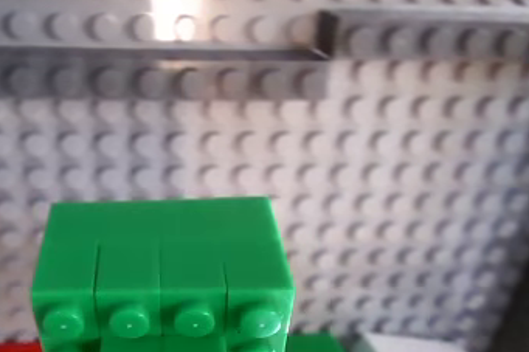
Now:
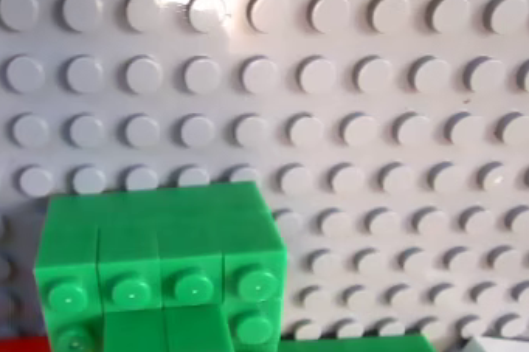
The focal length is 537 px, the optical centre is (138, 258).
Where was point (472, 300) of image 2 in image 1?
[359, 308]
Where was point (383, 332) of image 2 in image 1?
[305, 331]
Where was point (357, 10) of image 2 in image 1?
[270, 141]
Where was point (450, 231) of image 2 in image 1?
[340, 265]
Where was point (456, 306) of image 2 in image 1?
[350, 312]
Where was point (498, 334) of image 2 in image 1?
[380, 330]
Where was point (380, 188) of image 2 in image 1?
[293, 239]
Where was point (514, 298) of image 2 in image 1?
[387, 307]
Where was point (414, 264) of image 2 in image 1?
[319, 286]
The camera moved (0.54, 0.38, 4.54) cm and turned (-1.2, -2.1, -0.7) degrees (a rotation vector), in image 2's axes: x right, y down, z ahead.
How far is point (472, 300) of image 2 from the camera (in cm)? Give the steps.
In image 1: (359, 308)
Lens distortion: small
With the camera's turn undone = (359, 308) rotated by (1.2, 2.1, 0.7) degrees = (381, 300)
Shift in x = 381 - 472 = -91 px
Pixels from centre = 381 - 138 = 243 px
Depth = (focal length * move right - pixels from centre * move ahead) / shift = (537 * 0.54 - 243 * 4.54) / (-91) = (289.98 - 1103.22) / (-91) = -813.24 / (-91) = 8.9 cm
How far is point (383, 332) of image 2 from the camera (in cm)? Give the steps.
In image 1: (305, 331)
Lens distortion: small
With the camera's turn undone = (305, 331) rotated by (1.2, 2.1, 0.7) degrees = (326, 323)
Shift in x = 326 - 383 = -57 px
Pixels from centre = 326 - 138 = 188 px
Depth = (focal length * move right - pixels from centre * move ahead) / shift = (537 * 0.54 - 188 * 4.54) / (-57) = (289.98 - 853.52) / (-57) = -563.54 / (-57) = 9.9 cm
